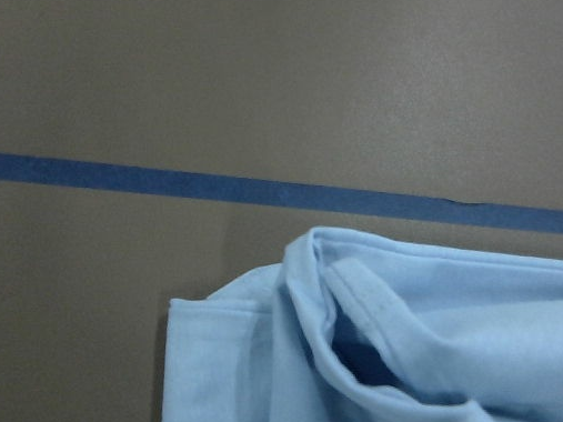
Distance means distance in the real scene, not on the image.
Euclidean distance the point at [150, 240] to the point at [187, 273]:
2 cm
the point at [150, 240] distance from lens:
18 cm
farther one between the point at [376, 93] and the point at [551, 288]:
the point at [376, 93]
